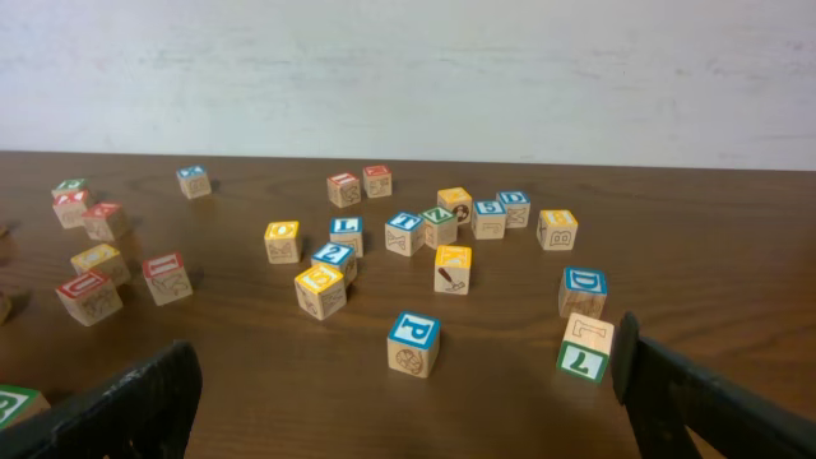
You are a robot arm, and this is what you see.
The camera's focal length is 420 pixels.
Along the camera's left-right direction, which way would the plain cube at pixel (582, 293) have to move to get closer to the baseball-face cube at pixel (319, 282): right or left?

left

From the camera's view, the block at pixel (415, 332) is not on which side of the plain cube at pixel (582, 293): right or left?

right

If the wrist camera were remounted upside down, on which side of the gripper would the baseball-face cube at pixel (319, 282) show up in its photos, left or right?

right

